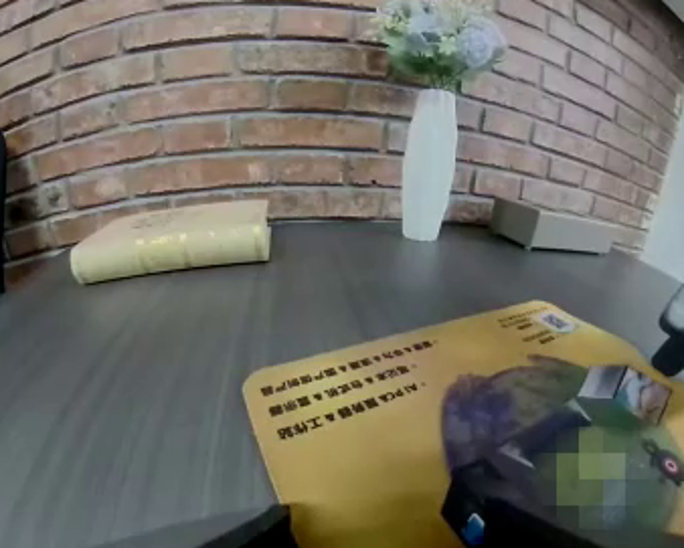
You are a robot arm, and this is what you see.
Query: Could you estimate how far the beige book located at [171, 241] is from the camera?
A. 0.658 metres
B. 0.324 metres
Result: B. 0.324 metres
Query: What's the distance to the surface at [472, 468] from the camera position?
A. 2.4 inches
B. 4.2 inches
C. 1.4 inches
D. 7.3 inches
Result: B. 4.2 inches
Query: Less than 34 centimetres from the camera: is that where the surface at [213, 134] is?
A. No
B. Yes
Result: A. No
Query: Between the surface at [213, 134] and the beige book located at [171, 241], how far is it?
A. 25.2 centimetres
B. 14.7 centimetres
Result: A. 25.2 centimetres
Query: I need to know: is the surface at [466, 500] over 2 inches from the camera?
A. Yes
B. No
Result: A. Yes
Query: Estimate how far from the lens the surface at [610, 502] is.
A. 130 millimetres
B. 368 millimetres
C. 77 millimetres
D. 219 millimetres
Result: C. 77 millimetres
